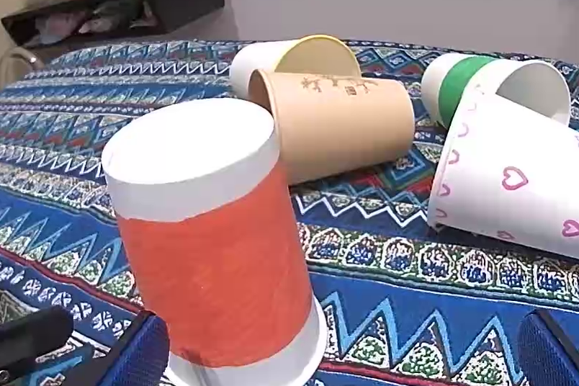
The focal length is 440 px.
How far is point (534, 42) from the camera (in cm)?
101.2
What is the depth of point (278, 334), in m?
0.14
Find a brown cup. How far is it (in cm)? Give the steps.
Pixel: (336, 124)
Opposite edges: (324, 76), (347, 170)
Apparent size = sqrt((347 - 324)**2 + (170 - 76)**2) = 97 px
Real size ~ 5.4 cm
Depth = focal length * real size / apparent size = 440 * 5.4 / 97 = 24.5 cm
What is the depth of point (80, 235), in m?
0.23
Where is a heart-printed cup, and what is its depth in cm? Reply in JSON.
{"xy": [524, 178], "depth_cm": 17.3}
